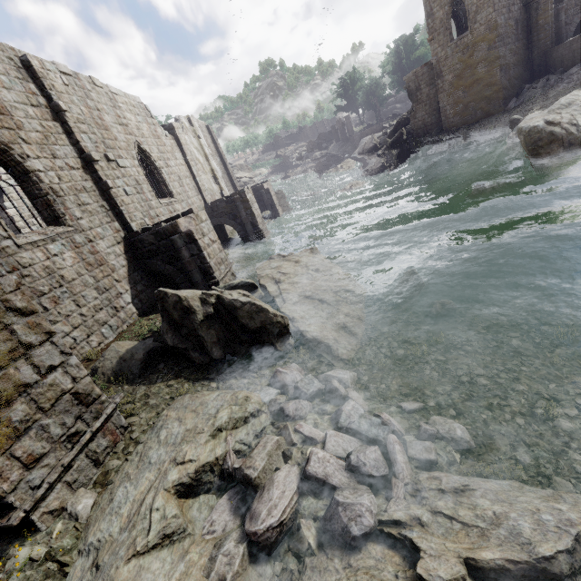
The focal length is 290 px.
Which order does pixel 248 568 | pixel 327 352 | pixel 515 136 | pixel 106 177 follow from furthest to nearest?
pixel 515 136
pixel 106 177
pixel 327 352
pixel 248 568

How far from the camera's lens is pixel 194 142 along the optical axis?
23.2 m

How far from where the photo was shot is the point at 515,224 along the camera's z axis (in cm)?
1261

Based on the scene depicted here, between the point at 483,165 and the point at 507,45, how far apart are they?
40.5 feet

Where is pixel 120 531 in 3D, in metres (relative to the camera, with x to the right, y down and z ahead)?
(-2.56, 3.63, 4.37)

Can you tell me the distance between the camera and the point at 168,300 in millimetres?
7805

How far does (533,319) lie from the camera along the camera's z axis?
7363 millimetres

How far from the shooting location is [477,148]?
23.2m

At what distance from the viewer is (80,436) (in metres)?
5.30

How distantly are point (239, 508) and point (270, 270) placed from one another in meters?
9.37

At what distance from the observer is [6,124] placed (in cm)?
862

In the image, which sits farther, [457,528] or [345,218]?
[345,218]

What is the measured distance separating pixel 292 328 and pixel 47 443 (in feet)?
19.4

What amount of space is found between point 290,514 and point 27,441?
4208 mm

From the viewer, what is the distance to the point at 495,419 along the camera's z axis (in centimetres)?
525

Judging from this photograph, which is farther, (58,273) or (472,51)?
(472,51)

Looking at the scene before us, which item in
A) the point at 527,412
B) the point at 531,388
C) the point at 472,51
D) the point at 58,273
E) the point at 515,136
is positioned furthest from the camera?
the point at 472,51

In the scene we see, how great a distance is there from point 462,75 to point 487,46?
263 centimetres

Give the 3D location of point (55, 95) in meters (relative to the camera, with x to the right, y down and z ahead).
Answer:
(-8.48, -7.03, 10.49)

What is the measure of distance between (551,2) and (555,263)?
2856cm

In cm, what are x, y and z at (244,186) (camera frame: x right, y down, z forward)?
(-1046, -2371, 6625)

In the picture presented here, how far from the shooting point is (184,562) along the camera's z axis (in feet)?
12.8

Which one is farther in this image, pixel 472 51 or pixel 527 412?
pixel 472 51
